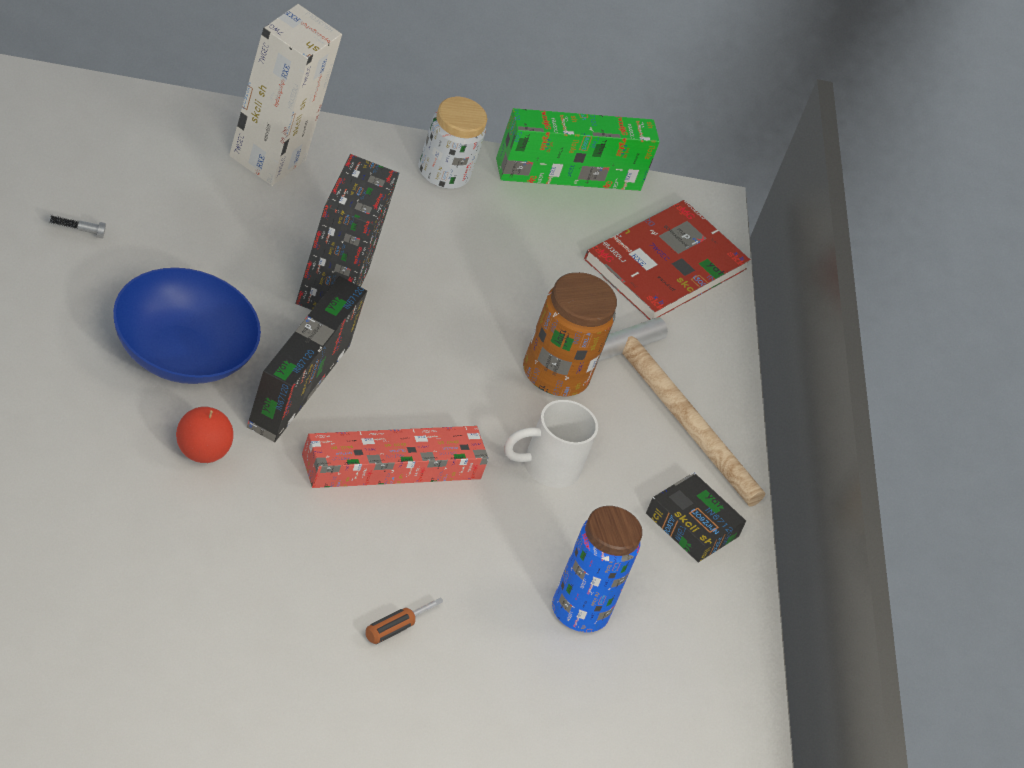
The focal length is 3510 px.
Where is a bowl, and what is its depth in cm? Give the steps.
Location: (186, 325)
Edges: (113, 311), (259, 340)
Apparent span = sqrt((259 - 113)^2 + (340 - 311)^2) = 149 px
True span: about 16.8 cm
Depth = focal length * true span / apparent span = 3510 * 16.8 / 149 = 395.8 cm
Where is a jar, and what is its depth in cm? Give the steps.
Location: (597, 569)
Edges: (570, 557), (625, 580)
Apparent span = sqrt((625 - 570)^2 + (580 - 557)^2) = 60 px
True span: about 6.5 cm
Depth = focal length * true span / apparent span = 3510 * 6.5 / 60 = 380.2 cm
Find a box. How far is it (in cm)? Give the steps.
Location: (394, 456)
Edges: (304, 461), (486, 452)
Apparent span = sqrt((486 - 304)^2 + (461 - 452)^2) = 182 px
True span: about 20.8 cm
Depth = focal length * true span / apparent span = 3510 * 20.8 / 182 = 401.1 cm
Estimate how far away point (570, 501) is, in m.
3.98
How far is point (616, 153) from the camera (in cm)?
430.7
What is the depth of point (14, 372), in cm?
390.0
